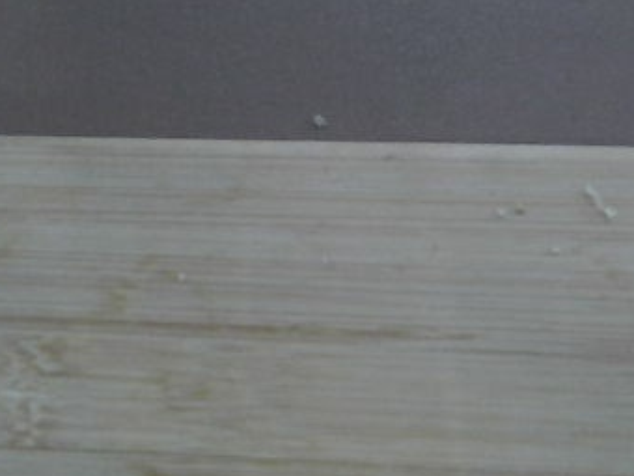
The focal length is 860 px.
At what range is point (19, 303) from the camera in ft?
0.571

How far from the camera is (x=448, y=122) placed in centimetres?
19.2

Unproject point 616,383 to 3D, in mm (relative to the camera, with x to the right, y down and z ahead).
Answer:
(58, 28, 166)

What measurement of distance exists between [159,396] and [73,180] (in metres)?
0.048

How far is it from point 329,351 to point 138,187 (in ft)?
0.168

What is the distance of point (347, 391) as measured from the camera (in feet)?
0.553

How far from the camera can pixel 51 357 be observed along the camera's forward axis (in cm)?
17.2

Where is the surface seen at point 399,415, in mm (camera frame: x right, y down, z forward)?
(16, 35, 167)

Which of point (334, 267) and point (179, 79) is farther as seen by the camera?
point (179, 79)

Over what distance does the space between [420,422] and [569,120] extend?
0.246ft

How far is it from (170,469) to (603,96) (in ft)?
0.399

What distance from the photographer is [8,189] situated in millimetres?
178

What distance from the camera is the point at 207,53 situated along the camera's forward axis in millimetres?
198

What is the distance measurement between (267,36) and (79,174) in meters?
0.054

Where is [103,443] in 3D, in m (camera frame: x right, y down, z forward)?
(-0.042, 0.041, 0.169)

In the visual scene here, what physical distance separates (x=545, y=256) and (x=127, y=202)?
8.5cm

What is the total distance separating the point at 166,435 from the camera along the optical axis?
169 mm

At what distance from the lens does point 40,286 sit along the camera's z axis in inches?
6.87

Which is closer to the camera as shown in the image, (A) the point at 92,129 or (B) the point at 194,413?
(B) the point at 194,413

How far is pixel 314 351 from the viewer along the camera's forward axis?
0.557ft
